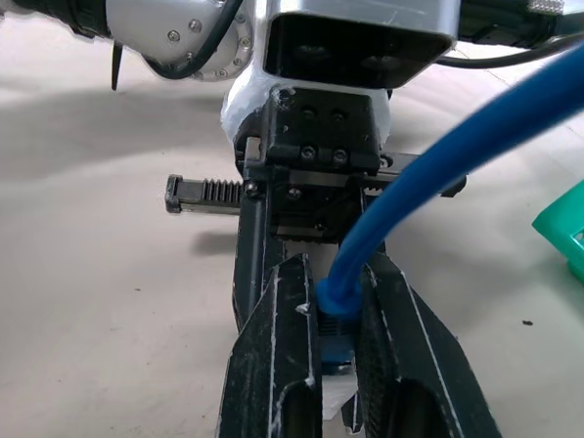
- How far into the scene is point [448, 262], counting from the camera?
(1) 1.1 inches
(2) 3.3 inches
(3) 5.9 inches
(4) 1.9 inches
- (3)
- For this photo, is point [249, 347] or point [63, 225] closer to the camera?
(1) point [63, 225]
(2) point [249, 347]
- (2)
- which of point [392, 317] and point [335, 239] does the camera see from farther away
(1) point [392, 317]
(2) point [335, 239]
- (2)
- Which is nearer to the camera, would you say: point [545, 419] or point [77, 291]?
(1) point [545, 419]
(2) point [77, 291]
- (1)
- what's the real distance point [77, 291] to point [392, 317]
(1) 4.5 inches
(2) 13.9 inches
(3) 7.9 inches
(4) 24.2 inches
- (1)
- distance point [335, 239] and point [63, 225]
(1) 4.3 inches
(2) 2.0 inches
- (1)
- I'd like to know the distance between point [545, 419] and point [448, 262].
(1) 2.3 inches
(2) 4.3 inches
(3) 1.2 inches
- (1)
